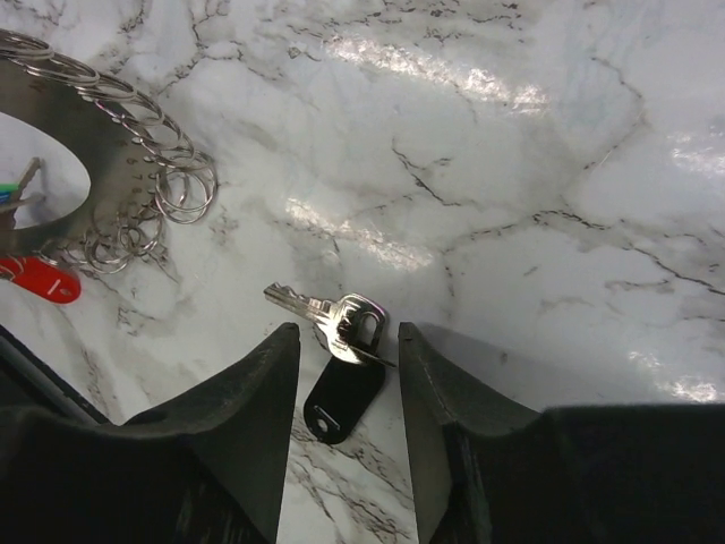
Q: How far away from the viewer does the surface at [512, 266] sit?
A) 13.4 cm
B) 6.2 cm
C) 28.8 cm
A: A)
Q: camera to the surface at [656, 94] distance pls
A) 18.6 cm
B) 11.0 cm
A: B)
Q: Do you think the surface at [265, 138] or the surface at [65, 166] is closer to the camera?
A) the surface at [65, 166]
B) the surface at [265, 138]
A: B)
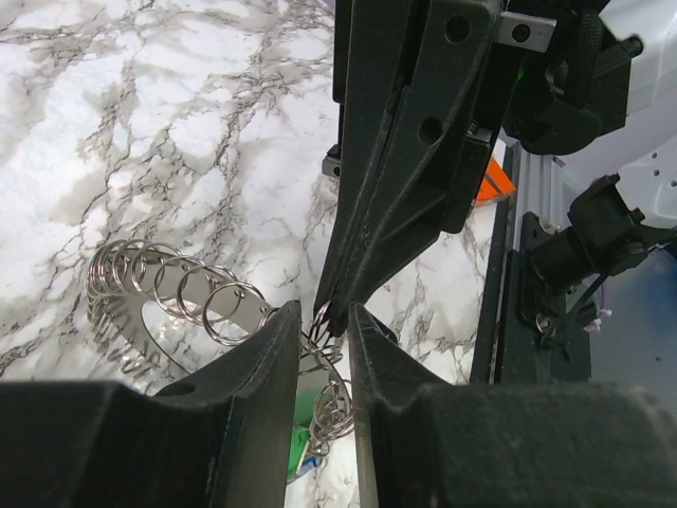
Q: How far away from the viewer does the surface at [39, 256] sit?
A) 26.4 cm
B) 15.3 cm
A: A)
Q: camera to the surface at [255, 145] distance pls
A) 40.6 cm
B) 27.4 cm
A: A)
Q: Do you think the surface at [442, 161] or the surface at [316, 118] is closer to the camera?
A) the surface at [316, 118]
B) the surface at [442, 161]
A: B)
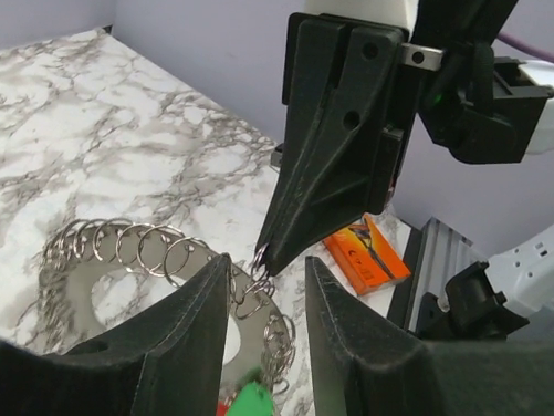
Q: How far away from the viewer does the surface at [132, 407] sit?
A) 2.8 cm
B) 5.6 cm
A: B)
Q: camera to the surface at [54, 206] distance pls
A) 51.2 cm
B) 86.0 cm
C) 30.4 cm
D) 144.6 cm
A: A)
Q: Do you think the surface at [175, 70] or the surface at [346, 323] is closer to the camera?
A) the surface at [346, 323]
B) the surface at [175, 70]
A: A)
